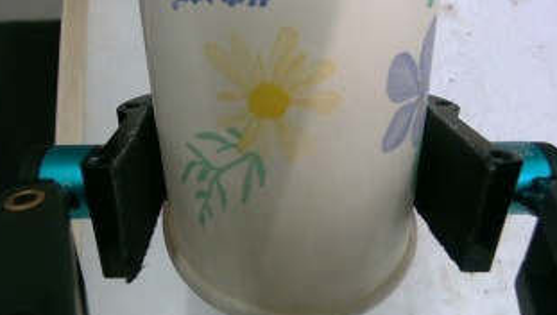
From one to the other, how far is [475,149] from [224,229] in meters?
0.06

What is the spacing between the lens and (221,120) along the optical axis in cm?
7.4

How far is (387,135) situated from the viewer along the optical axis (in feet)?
0.26

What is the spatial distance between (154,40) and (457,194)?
0.07 meters

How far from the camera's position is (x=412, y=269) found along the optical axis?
0.615ft

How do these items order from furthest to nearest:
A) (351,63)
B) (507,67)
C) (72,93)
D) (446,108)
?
(507,67)
(72,93)
(446,108)
(351,63)

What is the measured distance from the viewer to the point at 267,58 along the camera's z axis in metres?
0.07

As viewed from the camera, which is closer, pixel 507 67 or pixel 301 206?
pixel 301 206

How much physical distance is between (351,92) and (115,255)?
58 millimetres

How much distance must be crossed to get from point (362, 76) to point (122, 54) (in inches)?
6.19

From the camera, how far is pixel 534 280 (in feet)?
0.24

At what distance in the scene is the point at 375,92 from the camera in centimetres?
7.4

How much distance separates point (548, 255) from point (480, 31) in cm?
20.5

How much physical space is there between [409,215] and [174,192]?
56mm

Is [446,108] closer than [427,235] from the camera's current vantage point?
Yes

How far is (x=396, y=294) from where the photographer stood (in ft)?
0.60

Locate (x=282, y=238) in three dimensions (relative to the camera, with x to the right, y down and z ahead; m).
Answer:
(0.001, 0.017, 0.081)

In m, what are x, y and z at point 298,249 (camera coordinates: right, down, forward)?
(0.004, 0.019, 0.082)

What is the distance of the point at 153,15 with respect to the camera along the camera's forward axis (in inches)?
2.84

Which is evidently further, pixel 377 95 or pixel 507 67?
pixel 507 67

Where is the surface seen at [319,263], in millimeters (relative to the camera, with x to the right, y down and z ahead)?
(9, 23, 84)

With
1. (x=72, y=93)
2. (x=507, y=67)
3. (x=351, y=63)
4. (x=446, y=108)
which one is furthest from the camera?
(x=507, y=67)

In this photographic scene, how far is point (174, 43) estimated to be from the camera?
0.07 m
